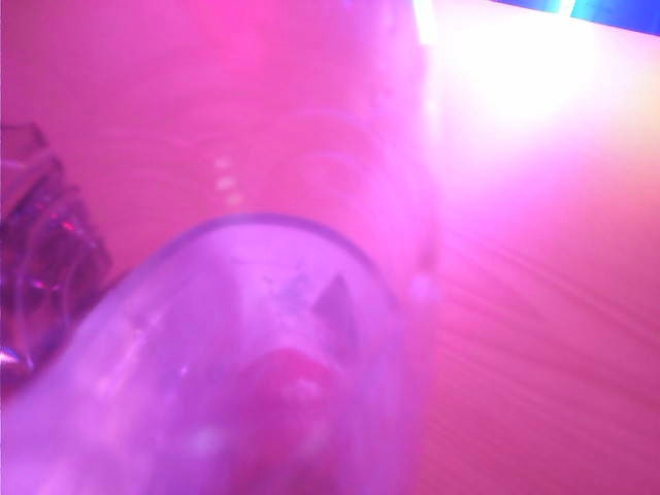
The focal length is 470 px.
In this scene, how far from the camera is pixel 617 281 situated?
0.259m

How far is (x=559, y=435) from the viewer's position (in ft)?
0.669

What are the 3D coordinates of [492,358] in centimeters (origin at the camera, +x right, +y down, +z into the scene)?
(7.7, 5.5, 23.1)

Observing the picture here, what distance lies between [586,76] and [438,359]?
31.7 centimetres

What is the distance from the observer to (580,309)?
247 mm

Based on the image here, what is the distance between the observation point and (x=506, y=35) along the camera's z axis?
470mm

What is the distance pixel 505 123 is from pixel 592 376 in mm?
215

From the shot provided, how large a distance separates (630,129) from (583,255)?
0.146m

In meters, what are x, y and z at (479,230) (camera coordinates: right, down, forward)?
(0.089, -0.010, 0.291)

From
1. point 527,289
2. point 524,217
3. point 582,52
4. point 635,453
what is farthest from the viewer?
point 582,52

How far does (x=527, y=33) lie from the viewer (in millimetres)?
471

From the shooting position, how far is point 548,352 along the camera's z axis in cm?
23.2

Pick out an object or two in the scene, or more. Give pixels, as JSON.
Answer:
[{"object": "bottle", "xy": [259, 352]}, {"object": "mug", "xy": [36, 249]}]

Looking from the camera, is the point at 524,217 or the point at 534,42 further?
the point at 534,42

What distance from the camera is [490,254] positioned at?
0.277m

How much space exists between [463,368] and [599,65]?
34.1 centimetres

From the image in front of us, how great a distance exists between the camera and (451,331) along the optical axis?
242 mm

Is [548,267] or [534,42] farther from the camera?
[534,42]
